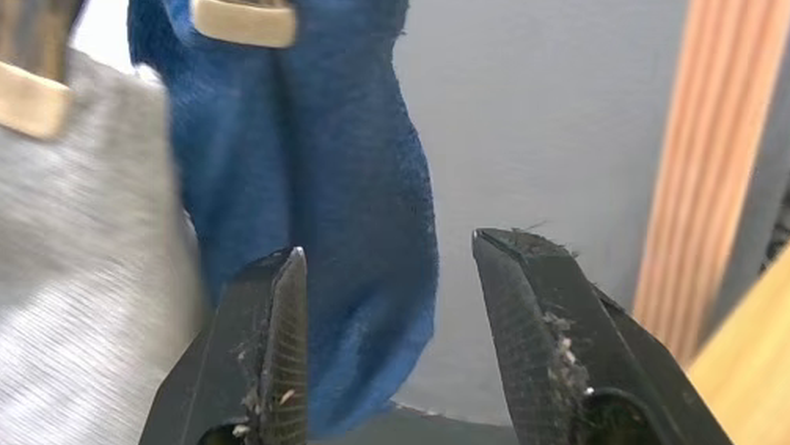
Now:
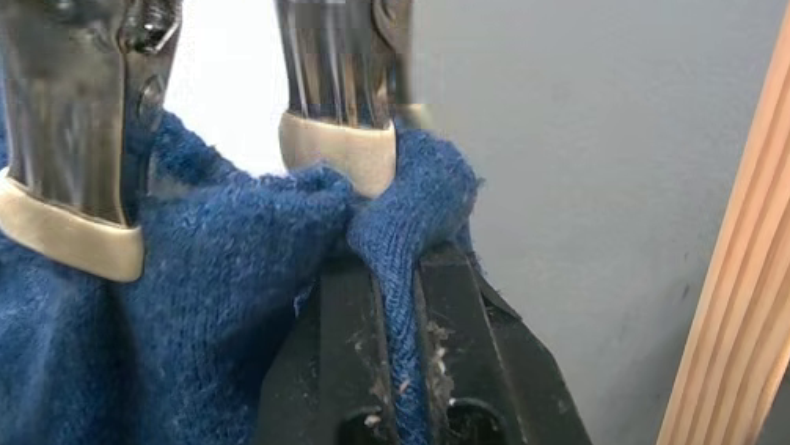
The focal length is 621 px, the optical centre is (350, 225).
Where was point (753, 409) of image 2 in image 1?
[708, 274]
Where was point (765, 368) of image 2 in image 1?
[715, 236]
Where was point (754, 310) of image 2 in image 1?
[702, 187]
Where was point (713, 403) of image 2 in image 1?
[675, 275]
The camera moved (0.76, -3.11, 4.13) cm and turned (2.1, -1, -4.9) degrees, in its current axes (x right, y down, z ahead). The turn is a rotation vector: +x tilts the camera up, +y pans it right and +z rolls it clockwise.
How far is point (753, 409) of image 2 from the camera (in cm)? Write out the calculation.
In image 1: (708, 274)
Lens distortion: small
With the camera's turn undone = (708, 274) rotated by (-2.1, 1, 4.9) degrees = (718, 329)
Disparity in y = 329 - 409 = -80 px
Pixels from centre = 329 - 225 = 104 px
Depth = (focal length * move down - pixels from centre * move ahead) / disparity = (621 * (-3.11) - 104 * 4.13) / (-80) = (-1931.31 - 429.52) / (-80) = -2360.83 / (-80) = 29.5 cm
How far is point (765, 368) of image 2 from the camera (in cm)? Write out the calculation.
In image 1: (715, 236)
Lens distortion: small
With the camera's turn undone = (715, 236) rotated by (-2.1, 1, 4.9) degrees = (727, 291)
Disparity in y = 291 - 368 = -77 px
Pixels from centre = 291 - 225 = 66 px
Depth = (focal length * move down - pixels from centre * move ahead) / disparity = (621 * (-3.11) - 66 * 4.13) / (-77) = (-1931.31 - 272.58) / (-77) = -2203.89 / (-77) = 28.6 cm
